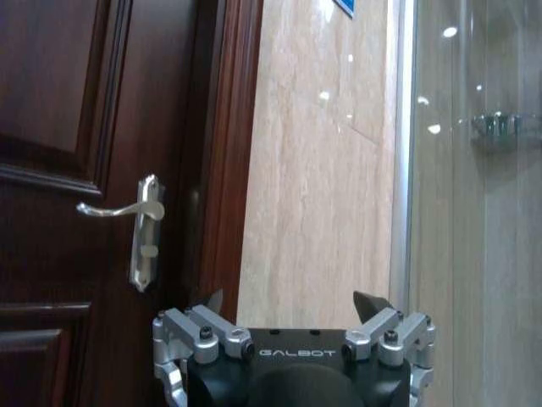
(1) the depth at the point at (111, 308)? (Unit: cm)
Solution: 46.6 cm.
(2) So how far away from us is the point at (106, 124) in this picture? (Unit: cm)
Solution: 47.1 cm.
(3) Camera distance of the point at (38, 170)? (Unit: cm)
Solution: 41.9 cm.
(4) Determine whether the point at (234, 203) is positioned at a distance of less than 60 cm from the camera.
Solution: Yep.
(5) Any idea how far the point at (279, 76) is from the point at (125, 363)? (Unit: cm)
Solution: 48.2 cm.
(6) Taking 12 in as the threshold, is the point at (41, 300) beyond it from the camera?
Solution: Yep.
